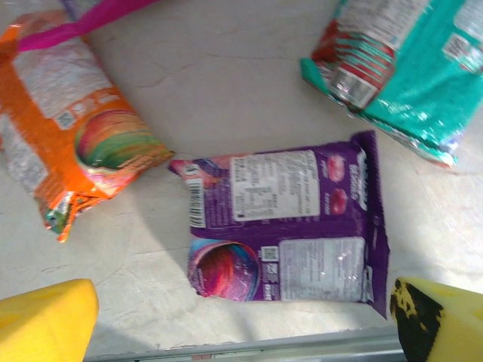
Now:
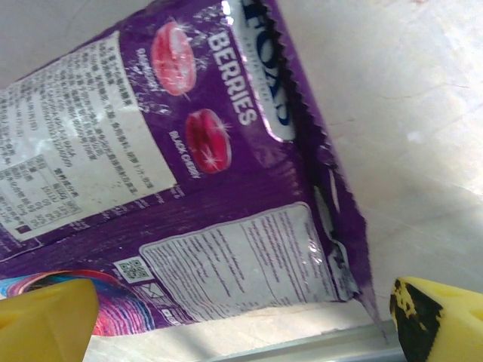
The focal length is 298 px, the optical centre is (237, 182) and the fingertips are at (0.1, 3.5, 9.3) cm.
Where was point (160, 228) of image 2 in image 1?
[297, 233]
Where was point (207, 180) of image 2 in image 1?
[330, 216]
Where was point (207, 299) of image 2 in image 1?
[297, 281]
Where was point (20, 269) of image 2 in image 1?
[224, 235]
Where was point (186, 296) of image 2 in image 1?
[287, 276]
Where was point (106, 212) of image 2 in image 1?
[281, 218]
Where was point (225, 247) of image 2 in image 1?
[321, 251]
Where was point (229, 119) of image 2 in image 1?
[347, 195]
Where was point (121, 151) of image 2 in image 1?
[304, 195]
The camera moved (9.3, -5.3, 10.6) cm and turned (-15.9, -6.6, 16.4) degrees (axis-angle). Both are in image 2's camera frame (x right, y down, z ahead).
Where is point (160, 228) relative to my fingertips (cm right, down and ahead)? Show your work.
In image 1: (297, 233)
Lens distortion: small
Corrected for the turn = (297, 233) rotated by (15.9, 6.6, -16.4) degrees = (334, 126)
Parallax in x = 334 - 160 = 174 px
Pixels from centre = 334 - 237 = 97 px
Depth = (focal length * move right - pixels from centre * move ahead) / parallax = (298 * 9.3 - 97 * 10.6) / 174 = (2771.4 - 1028.2) / 174 = 1743.2 / 174 = 10.0 cm
Right of the camera = (x - centre x) * depth / focal length = (160 - 237) * 10.0 / 298 = -2.6 cm
Down from the camera = (y - centre y) * depth / focal length = (228 - 182) * 10.0 / 298 = 1.5 cm
Offset = (right, down, depth) - fingertips = (-2.6, 1.5, 10.0) - (0.1, 3.5, 9.3) = (-2.7, -2.0, 0.7) cm
Is that point where the fingertips would close? maybe
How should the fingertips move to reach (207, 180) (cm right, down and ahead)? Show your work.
In image 1: (330, 216)
Lens distortion: small
Corrected for the turn = (330, 216) rotated by (15.9, 6.6, -16.4) degrees = (365, 99)
Parallax in x = 365 - 207 = 158 px
Pixels from centre = 365 - 237 = 128 px
Depth = (focal length * move right - pixels from centre * move ahead) / parallax = (298 * 9.3 - 128 * 10.6) / 158 = (2771.4 - 1356.8) / 158 = 1414.6 / 158 = 9.0 cm
Right of the camera = (x - centre x) * depth / focal length = (207 - 237) * 9.0 / 298 = -0.9 cm
Down from the camera = (y - centre y) * depth / focal length = (180 - 182) * 9.0 / 298 = -0.1 cm
Offset = (right, down, depth) - fingertips = (-0.9, -0.1, 9.0) - (0.1, 3.5, 9.3) = (-1.0, -3.6, -0.3) cm
Is that point where the fingertips would close? no
